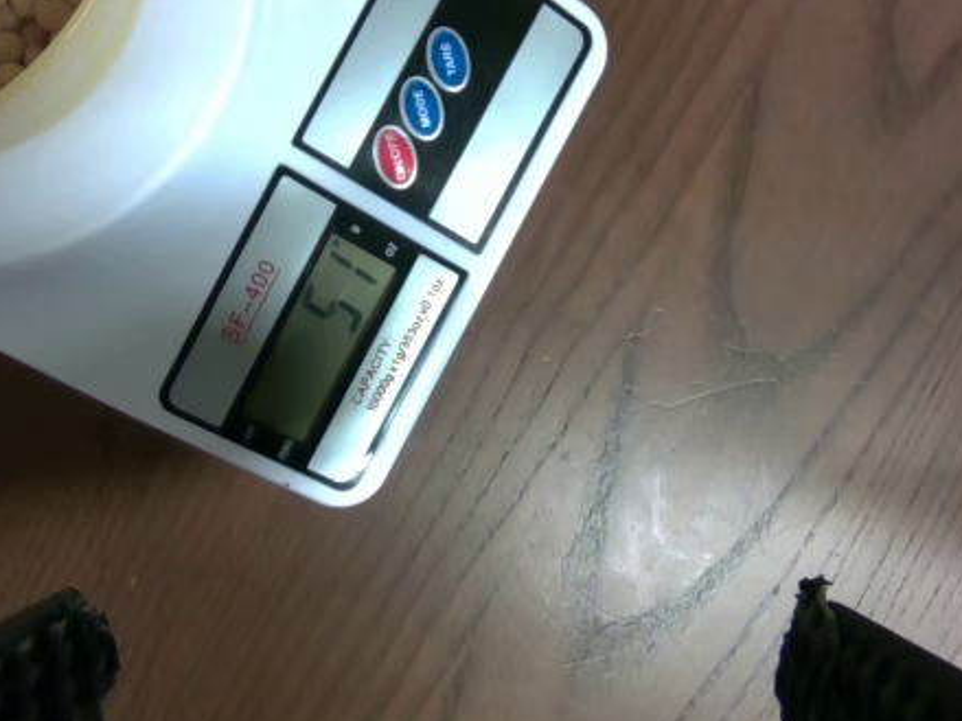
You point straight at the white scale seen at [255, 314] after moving 4.9 cm to the left and 1.0 cm up.
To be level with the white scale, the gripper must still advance 10.0 cm.
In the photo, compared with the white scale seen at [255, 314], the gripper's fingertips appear lower.
